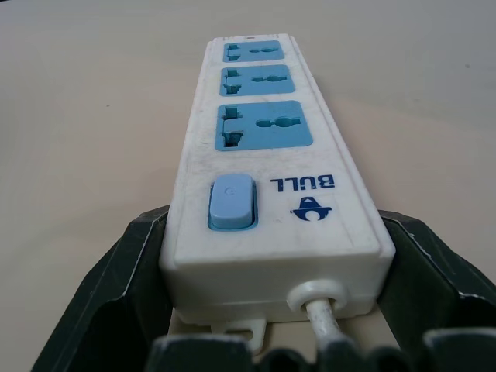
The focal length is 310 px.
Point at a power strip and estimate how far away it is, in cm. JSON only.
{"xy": [274, 230], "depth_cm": 7.5}
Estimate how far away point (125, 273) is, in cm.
6.2
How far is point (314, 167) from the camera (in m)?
0.09
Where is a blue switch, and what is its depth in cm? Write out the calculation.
Location: (233, 201)
Opposite edges: (210, 201), (255, 201)
Apparent size = 255 − 210 = 45 px
True size ≈ 1.1 cm
Distance from the camera = focal length × true size / apparent size = 310 × 1.1 / 45 = 7.6 cm
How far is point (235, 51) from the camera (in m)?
0.17
